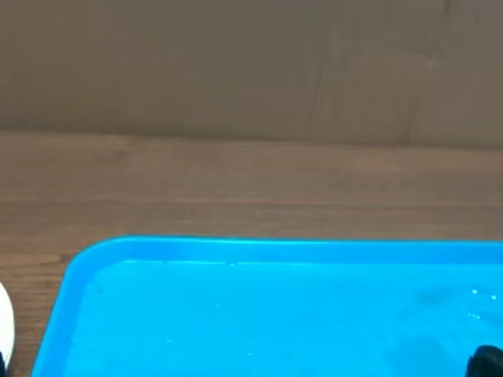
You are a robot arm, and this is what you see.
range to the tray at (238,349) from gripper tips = 8.7 inches
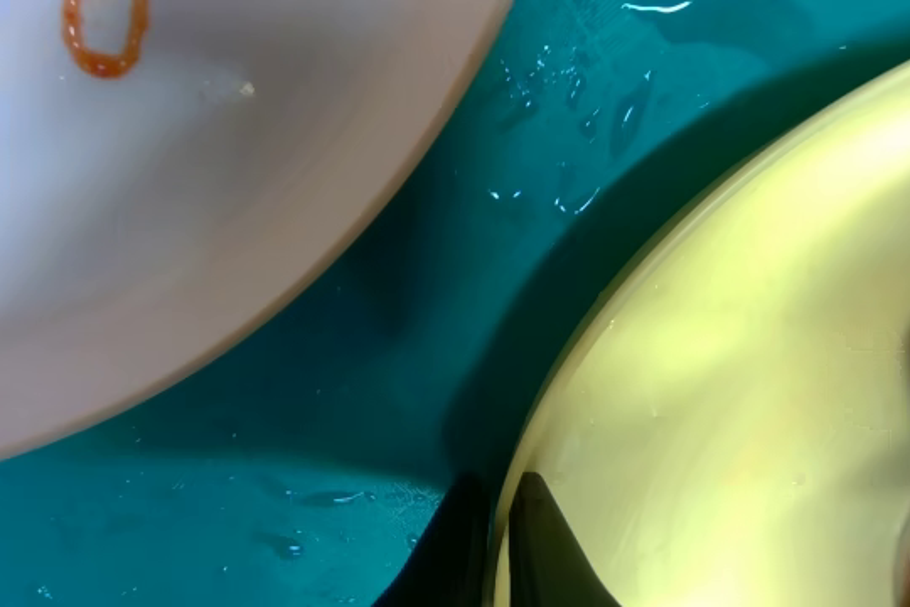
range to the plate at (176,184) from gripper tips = 2.7 inches
